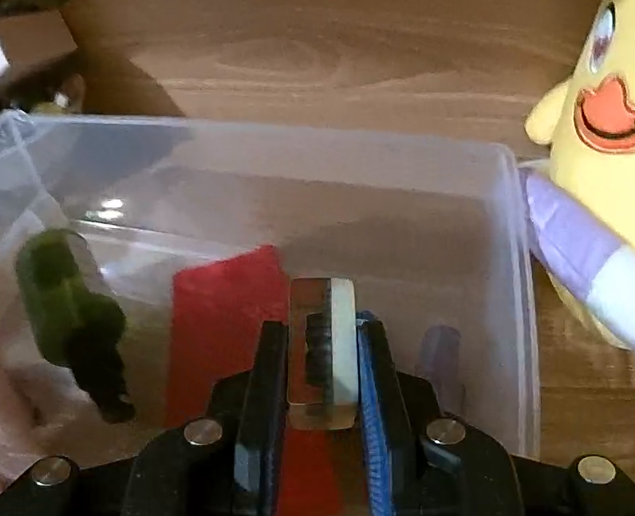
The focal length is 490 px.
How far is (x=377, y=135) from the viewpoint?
0.19m

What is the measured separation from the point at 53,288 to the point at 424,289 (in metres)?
0.17

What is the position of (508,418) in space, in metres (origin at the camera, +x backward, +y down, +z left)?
(-0.118, 0.043, -0.050)

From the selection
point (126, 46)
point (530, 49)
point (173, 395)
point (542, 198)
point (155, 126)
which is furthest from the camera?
point (126, 46)

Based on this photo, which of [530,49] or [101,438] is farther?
[530,49]

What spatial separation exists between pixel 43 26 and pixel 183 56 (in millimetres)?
99

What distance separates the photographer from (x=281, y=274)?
23.0cm

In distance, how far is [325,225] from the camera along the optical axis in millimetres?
232

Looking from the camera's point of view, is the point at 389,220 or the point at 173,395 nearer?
the point at 173,395

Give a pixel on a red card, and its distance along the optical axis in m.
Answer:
(230, 318), 0.212 m

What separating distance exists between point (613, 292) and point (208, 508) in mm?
126

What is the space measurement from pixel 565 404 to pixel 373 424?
138mm

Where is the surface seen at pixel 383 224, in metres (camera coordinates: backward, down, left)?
(-0.224, -0.015, -0.030)

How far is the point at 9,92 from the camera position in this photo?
258 millimetres

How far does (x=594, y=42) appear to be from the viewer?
0.17m

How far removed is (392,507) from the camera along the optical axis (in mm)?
69

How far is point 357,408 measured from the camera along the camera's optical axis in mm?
110

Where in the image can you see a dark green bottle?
[70, 310]

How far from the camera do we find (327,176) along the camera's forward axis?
20.9 cm

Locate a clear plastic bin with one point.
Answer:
(517, 262)
